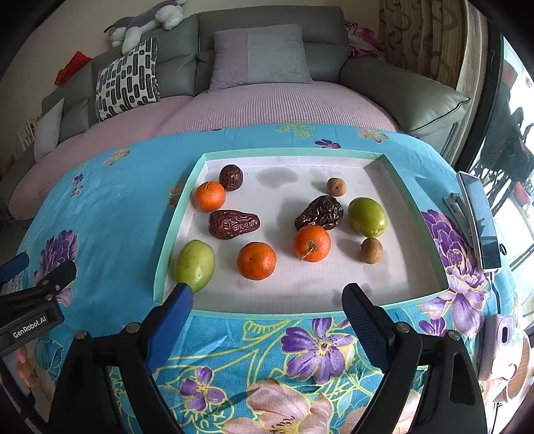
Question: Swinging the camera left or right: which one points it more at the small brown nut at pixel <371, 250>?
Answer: Right.

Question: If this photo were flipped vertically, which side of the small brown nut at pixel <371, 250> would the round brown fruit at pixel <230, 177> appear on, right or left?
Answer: Left.

